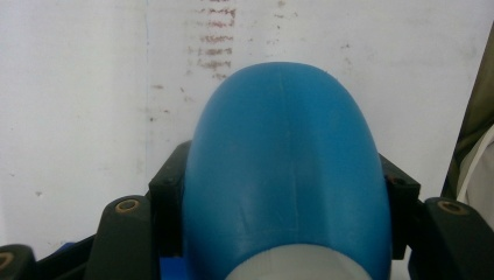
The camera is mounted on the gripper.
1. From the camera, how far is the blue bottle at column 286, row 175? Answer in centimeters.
6.9 centimeters
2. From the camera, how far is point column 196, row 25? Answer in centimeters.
21.6 centimeters
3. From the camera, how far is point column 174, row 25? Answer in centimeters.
21.6 centimeters
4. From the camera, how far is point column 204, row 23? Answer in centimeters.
21.6 centimeters
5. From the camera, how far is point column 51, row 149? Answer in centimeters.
23.7 centimeters
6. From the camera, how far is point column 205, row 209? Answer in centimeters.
7.0 centimeters
